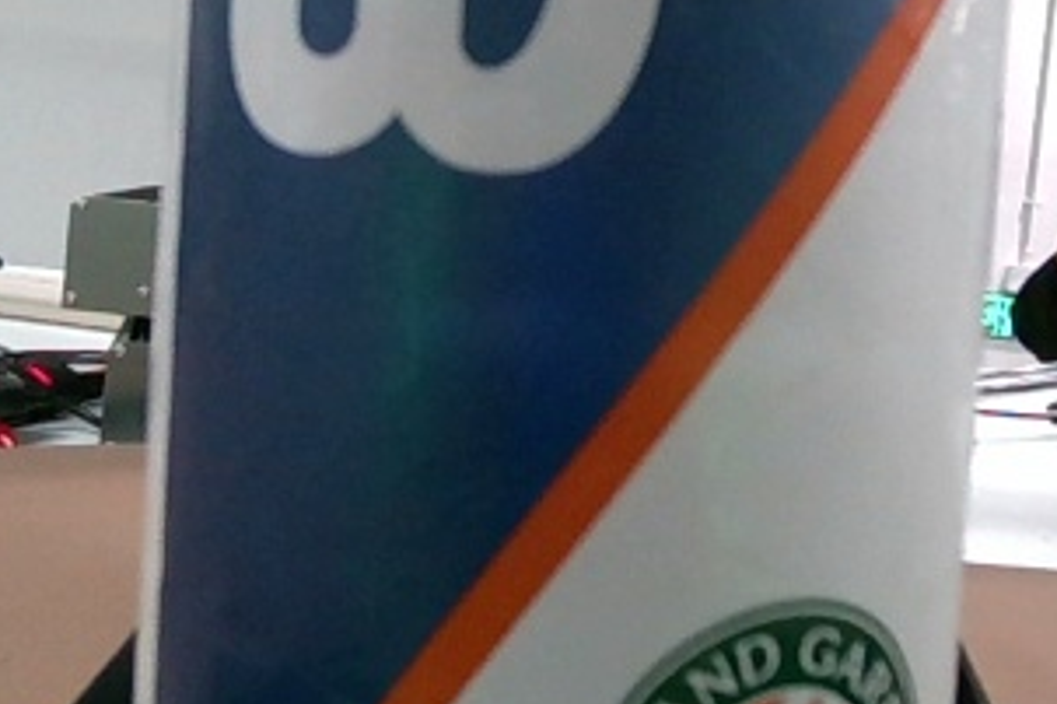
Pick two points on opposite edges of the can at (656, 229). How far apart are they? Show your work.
Real size ≈ 6.4 cm
Edge pixels: (165, 206), (986, 246)
Size in the image = √((986 - 165)² + (246 - 206)²) = 822 px
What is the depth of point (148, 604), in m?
0.109
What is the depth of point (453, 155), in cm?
9.2
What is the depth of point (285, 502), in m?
0.096
